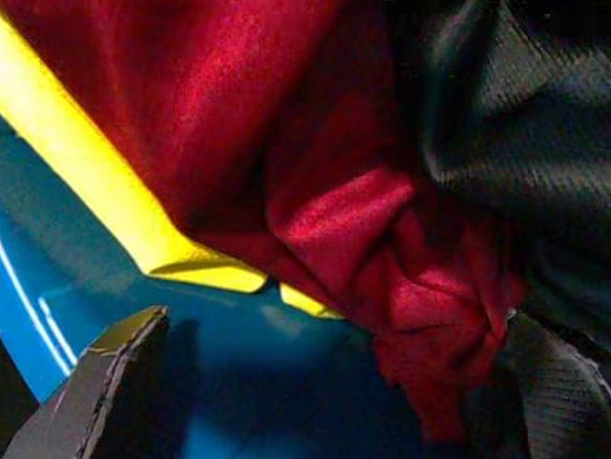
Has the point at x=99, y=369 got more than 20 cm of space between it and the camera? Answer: no
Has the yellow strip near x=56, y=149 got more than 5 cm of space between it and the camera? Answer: yes
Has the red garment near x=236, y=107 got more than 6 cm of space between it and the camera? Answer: yes
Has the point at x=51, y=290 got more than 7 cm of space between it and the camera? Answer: yes
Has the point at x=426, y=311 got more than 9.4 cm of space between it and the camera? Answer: yes
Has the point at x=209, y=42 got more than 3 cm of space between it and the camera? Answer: yes
